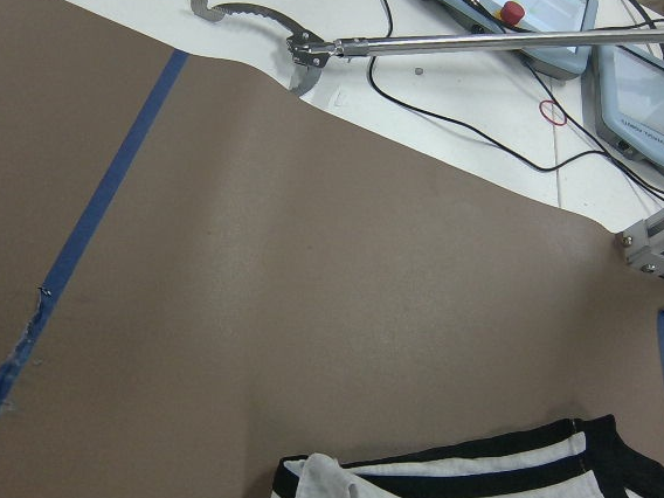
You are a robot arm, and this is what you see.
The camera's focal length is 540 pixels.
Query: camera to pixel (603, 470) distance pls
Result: 13.0in
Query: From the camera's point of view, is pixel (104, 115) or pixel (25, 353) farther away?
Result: Pixel (104, 115)
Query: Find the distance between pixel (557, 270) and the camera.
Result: 15.9in
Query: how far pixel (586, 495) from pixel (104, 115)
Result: 14.3in
